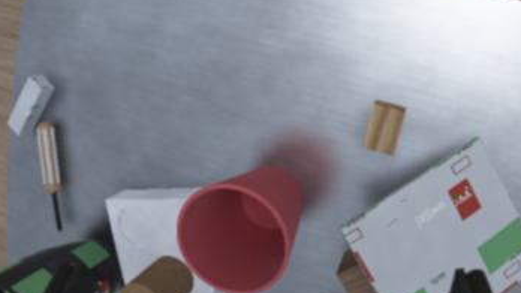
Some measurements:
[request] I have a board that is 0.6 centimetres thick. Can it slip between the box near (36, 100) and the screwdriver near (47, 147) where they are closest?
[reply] Yes.
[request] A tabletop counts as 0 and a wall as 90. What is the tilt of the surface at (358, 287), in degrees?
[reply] 0
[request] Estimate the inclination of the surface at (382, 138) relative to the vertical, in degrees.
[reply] 90
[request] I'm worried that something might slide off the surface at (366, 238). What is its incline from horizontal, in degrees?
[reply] 26
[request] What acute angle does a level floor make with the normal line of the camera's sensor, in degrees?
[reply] 68
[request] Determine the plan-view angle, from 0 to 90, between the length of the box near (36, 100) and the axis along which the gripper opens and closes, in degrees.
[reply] 52
